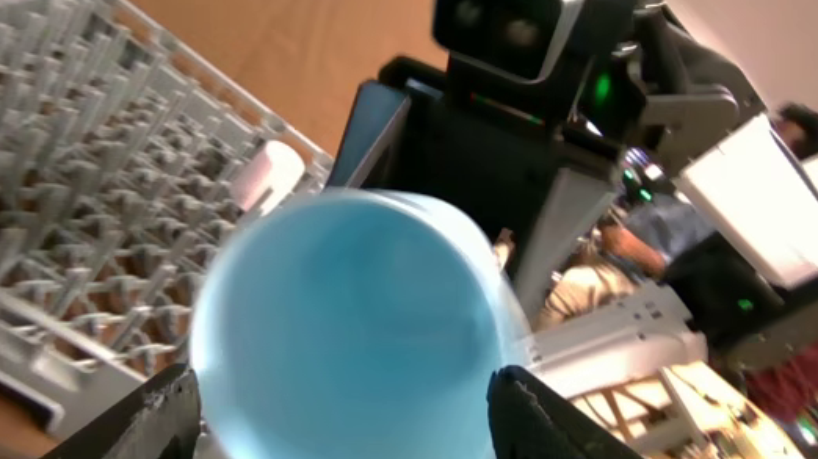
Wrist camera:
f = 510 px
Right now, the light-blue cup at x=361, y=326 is two inches from the gripper tips.
